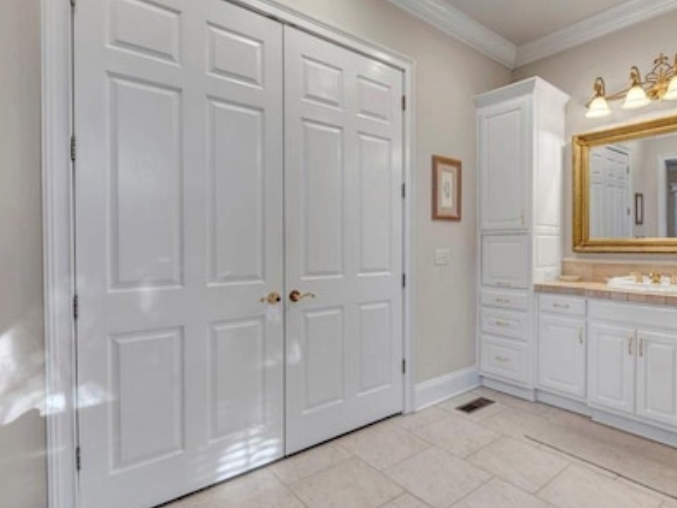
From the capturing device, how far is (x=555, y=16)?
292 cm

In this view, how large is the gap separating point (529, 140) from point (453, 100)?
66cm

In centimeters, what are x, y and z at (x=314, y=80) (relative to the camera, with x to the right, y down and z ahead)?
(-11, -99, 239)

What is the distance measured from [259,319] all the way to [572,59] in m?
3.11

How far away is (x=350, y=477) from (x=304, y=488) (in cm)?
24

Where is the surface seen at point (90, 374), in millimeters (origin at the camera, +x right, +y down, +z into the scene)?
(-975, 487, 1837)

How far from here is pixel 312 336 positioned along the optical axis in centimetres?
244

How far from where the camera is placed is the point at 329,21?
2449 millimetres

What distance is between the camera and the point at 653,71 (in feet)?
8.58

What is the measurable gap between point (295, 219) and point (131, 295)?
0.85 m

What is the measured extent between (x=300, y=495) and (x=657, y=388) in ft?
6.85

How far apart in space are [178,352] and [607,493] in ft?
6.98

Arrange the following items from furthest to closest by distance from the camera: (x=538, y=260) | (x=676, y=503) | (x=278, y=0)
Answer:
(x=538, y=260)
(x=278, y=0)
(x=676, y=503)

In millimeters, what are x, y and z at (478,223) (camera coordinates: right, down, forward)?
(1168, -256, 3259)

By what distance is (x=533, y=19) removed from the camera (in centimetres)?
298

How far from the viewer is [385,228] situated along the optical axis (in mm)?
2710

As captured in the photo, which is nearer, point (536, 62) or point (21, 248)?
point (21, 248)

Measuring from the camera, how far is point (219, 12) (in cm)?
210

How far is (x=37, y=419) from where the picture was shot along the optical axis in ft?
5.70

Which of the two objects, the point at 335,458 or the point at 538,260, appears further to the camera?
the point at 538,260

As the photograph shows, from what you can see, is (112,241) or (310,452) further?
(310,452)

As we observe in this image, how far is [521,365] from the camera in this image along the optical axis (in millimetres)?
2964

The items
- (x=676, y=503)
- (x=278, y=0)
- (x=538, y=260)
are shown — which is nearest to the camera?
(x=676, y=503)
